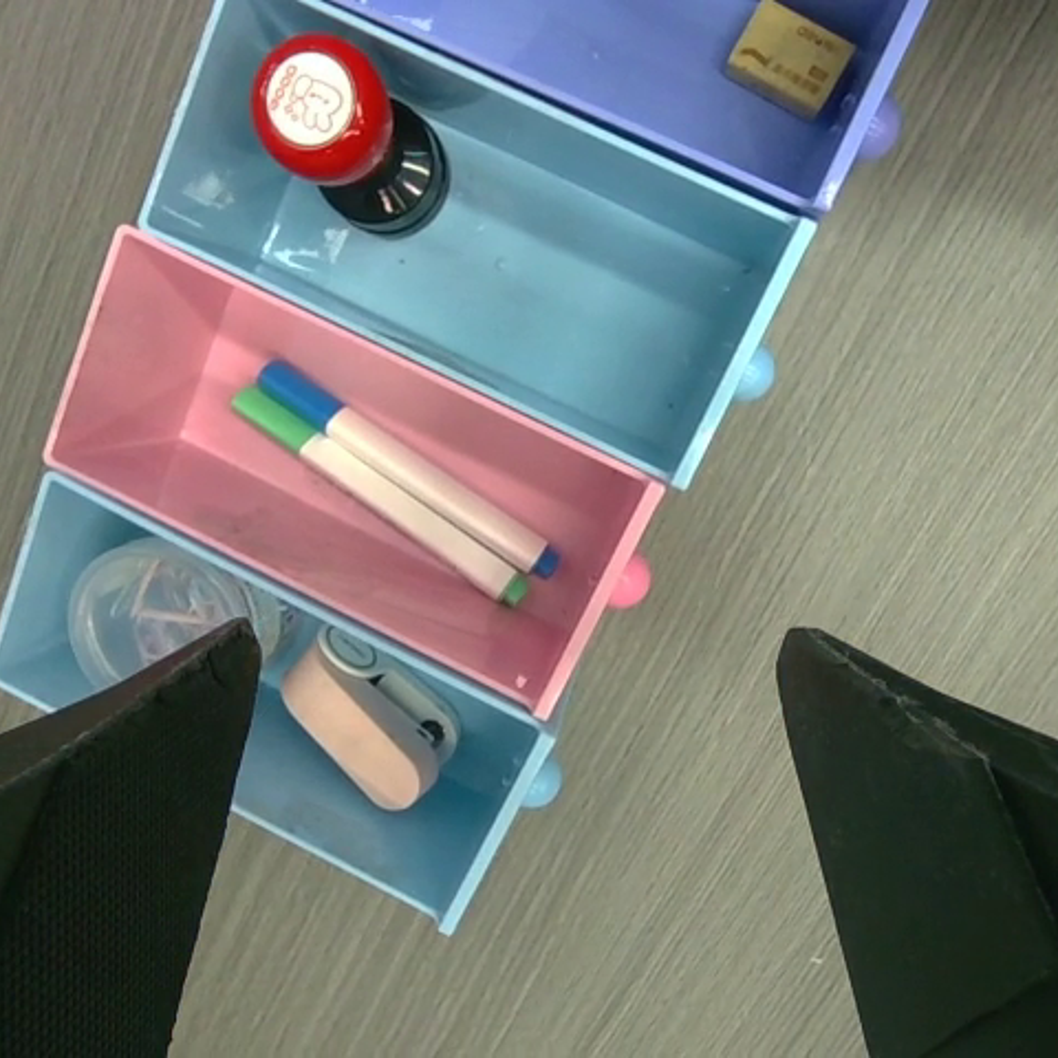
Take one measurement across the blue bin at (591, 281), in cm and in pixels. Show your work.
Real span: about 17.8 cm
Edges: (183, 99), (770, 366)
Span in the image = sqrt((770 - 183)^2 + (366 - 99)^2) = 645 px
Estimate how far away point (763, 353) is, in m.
0.253
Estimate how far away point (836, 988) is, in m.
0.325
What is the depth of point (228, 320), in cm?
30.6
